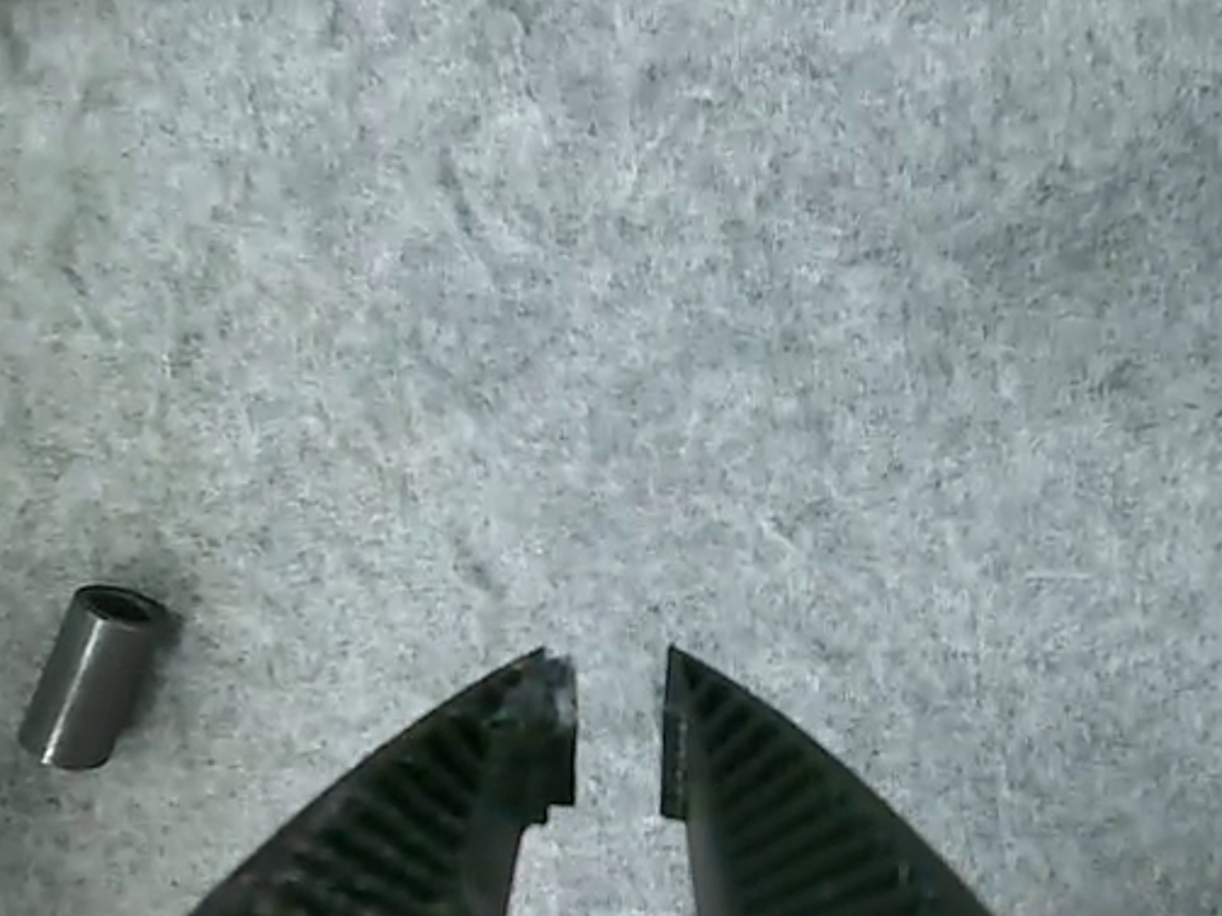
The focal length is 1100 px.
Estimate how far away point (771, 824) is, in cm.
11.2
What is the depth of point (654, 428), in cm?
21.4
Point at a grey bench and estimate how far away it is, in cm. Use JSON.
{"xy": [1058, 336], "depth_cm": 20.6}
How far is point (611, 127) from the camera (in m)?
0.206
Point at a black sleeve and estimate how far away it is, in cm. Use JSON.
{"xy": [98, 676], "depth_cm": 21.8}
